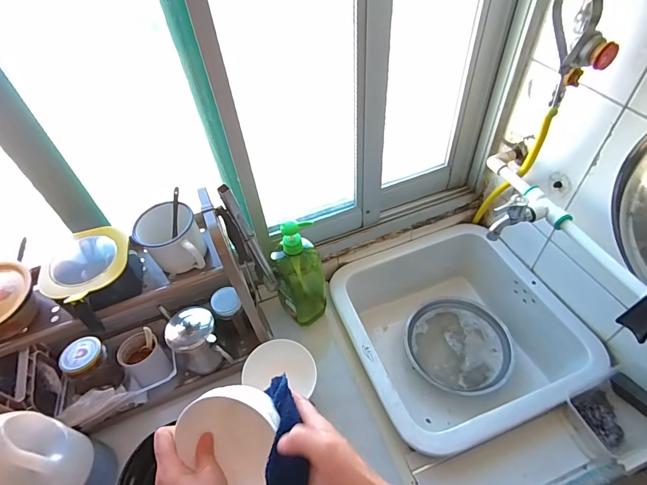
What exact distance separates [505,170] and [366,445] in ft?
1.96

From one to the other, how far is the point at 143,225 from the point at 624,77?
0.74m

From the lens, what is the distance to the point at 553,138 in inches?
28.49

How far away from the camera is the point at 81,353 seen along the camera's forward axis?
69.7 cm

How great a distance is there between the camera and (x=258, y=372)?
2.194 ft

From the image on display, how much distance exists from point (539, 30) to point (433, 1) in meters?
0.20

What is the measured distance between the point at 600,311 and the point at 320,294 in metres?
0.57

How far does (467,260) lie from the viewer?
1.04 meters

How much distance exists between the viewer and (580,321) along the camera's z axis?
0.81 m

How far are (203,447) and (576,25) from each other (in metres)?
0.73

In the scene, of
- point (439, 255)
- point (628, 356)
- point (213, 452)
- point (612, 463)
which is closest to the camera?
point (213, 452)

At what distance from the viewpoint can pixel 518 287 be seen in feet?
2.97

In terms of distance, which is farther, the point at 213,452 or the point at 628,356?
the point at 628,356

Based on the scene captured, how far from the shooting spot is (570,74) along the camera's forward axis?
57.1 cm

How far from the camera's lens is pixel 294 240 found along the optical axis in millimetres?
688

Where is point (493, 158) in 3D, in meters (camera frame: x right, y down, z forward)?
(0.354, -0.176, 0.791)

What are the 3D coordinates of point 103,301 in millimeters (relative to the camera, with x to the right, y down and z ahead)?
(-303, 81, 522)

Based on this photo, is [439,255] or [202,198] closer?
[202,198]

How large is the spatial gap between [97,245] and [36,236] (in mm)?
357

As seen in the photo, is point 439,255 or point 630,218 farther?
point 439,255

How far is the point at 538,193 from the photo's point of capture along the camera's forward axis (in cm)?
70.6

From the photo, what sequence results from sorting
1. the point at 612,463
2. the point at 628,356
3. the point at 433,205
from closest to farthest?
the point at 612,463 → the point at 628,356 → the point at 433,205

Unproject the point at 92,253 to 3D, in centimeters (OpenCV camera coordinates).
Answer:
(-33.2, 1.5, 54.6)
